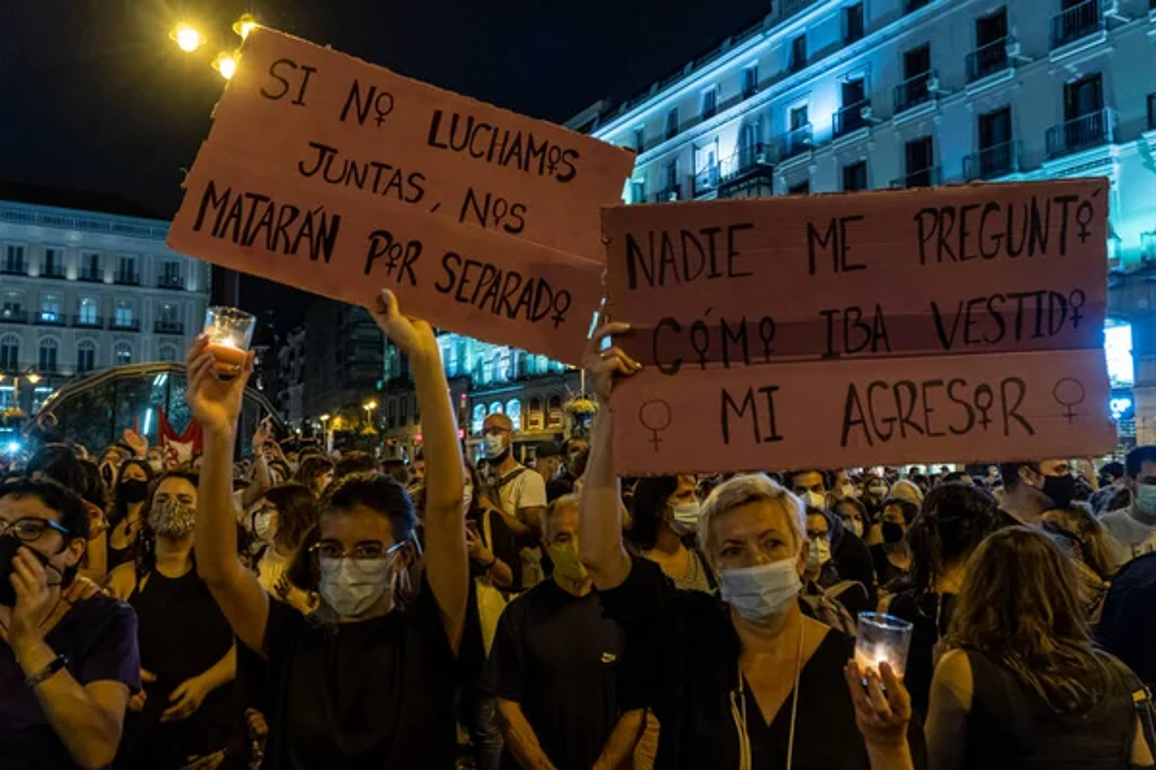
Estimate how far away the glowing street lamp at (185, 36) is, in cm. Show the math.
Opposite edges: (171, 37), (203, 37)
Real size ≈ 25.7 cm
Apparent size = 203 − 171 = 32 px
Focal length ≈ 930 px
Depth = focal length × real size ÷ apparent size = 930 × 25.7 ÷ 32 = 746.9 cm
